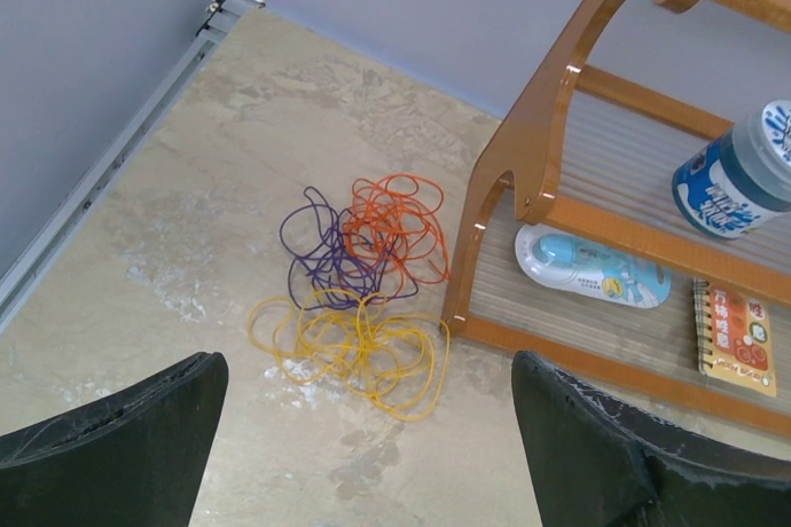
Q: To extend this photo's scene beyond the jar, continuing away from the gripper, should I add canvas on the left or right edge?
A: right
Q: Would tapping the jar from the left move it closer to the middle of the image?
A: no
